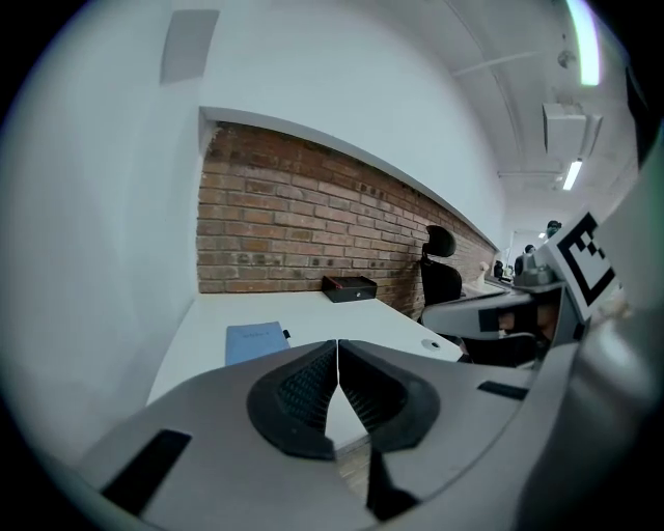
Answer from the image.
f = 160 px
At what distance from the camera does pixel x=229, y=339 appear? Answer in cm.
Its depth is about 32.7 cm.
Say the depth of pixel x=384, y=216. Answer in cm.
Somewhere near 88.4 cm.
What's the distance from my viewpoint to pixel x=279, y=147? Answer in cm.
Close to 54.2 cm.
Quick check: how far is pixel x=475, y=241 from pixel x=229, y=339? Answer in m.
About 2.895 m, straight-line.
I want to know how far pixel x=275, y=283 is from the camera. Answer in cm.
It's roughly 66.3 cm from the lens.
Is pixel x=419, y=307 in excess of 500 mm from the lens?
Yes.
